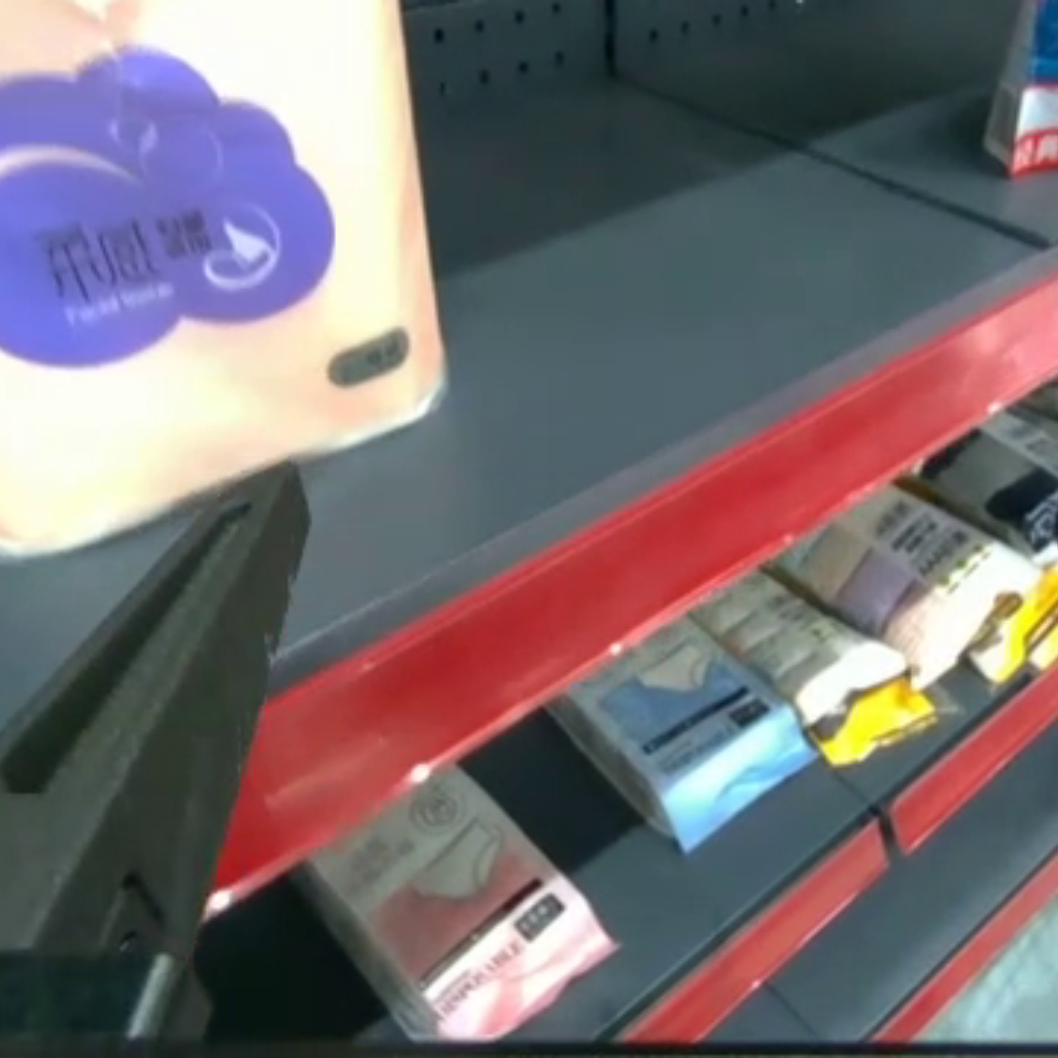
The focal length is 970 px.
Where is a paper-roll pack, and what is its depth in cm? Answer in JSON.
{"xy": [66, 201], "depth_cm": 21.9}
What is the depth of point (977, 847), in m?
1.033
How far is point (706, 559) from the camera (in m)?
0.304
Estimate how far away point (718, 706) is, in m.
0.685
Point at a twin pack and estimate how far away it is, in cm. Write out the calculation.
Position in the image: (462, 924)
Endpoints: (366, 978), (540, 852)
Size in the image = √((540 - 366)² + (978 - 852)²) = 215 px
Real size ≈ 12.6 cm
Depth = focal length · real size / size in the image = 970 · 12.6 / 215 = 56.8 cm
